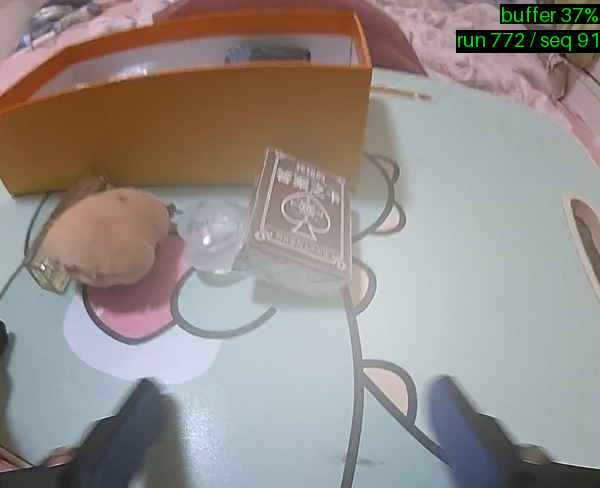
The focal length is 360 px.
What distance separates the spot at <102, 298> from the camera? The range from the camera to the spot at <102, 298> is 138 mm.
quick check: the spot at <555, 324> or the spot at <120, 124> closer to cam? Between the spot at <120, 124> and the spot at <555, 324>, the nearer to the camera turns out to be the spot at <555, 324>.
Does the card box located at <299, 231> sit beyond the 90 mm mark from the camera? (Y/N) Y
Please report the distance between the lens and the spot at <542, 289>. From where the picture was taken, the spot at <542, 289> is about 143 mm away.
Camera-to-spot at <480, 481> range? The spot at <480, 481> is at a depth of 65 mm.
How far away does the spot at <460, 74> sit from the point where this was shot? The camera is separated from the spot at <460, 74> by 466 mm.
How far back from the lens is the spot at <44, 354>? Looking through the camera, the spot at <44, 354> is about 119 mm away.
